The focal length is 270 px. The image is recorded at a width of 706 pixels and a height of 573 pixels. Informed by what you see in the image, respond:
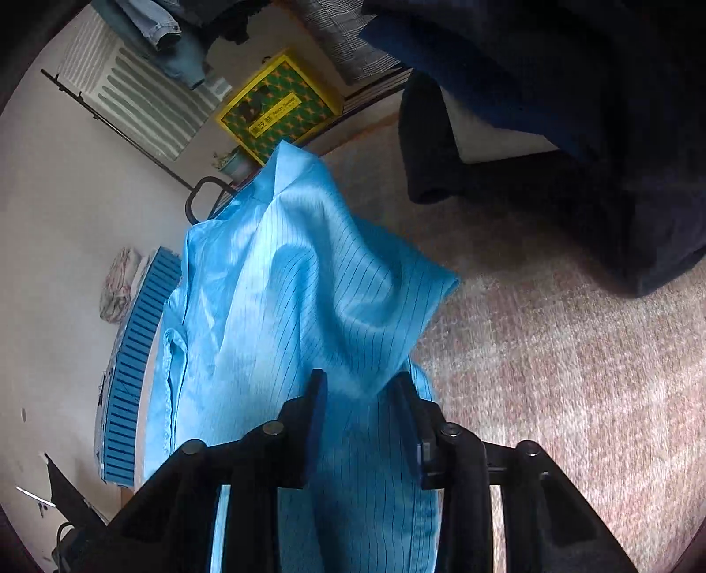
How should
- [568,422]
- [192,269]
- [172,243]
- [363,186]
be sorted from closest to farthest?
[568,422]
[363,186]
[192,269]
[172,243]

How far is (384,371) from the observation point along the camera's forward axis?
12.5 cm

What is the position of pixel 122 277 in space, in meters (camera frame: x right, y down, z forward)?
(-1.881, -0.232, 1.581)

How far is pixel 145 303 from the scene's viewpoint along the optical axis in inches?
60.62

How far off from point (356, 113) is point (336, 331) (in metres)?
0.753

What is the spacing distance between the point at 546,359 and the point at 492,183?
8.7cm

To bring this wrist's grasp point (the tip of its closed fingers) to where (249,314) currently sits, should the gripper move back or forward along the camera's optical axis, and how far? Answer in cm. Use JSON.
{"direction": "forward", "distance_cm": 4.6}

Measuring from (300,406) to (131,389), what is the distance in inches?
77.25

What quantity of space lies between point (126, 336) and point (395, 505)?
6.664ft

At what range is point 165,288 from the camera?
5.564 ft

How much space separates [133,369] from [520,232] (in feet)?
6.758

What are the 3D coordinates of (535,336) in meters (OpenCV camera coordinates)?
(0.085, 0.014, 0.108)

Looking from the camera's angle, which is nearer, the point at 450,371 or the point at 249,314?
the point at 450,371

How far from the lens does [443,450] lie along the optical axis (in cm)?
6.9

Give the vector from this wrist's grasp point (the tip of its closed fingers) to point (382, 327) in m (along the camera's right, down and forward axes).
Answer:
(0.012, -0.026, 0.003)

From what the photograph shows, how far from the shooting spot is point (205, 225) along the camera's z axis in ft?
1.488

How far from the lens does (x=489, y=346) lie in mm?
119

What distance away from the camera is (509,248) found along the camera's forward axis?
0.133 metres

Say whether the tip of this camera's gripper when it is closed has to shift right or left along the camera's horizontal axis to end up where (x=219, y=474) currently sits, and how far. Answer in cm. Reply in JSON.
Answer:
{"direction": "left", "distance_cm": 4.2}

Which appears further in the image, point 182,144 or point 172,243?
point 172,243

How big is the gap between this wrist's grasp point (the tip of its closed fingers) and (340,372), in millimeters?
11

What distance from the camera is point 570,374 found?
0.090 m

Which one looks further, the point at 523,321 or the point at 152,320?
the point at 152,320

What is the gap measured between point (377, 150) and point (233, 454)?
0.300m

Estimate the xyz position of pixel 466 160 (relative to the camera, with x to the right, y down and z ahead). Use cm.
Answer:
(5.4, -7.2, 11.1)

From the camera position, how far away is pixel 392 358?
125 millimetres

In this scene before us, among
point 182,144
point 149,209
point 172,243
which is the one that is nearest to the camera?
point 182,144
